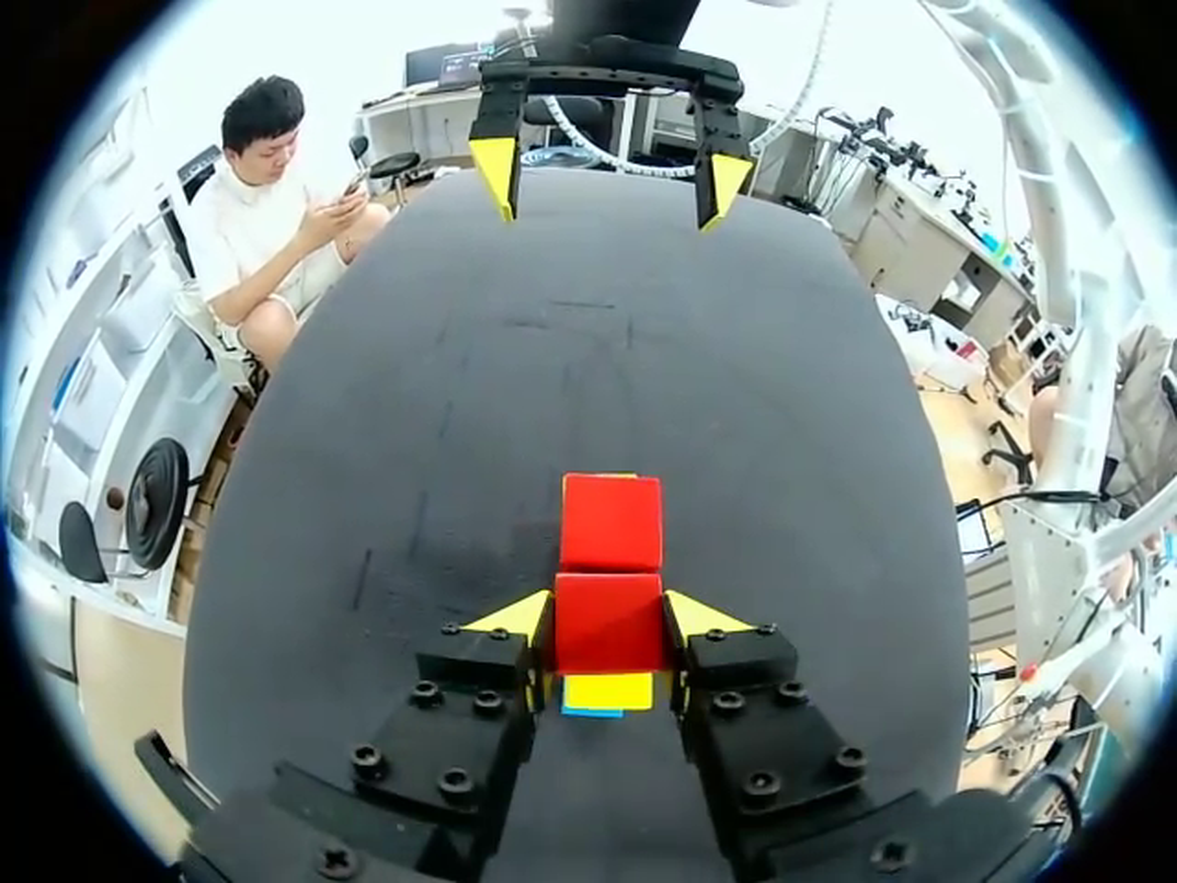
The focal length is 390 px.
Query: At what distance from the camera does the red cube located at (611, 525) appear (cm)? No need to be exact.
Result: The depth is 11 centimeters.
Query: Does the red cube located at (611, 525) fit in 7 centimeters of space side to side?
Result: yes
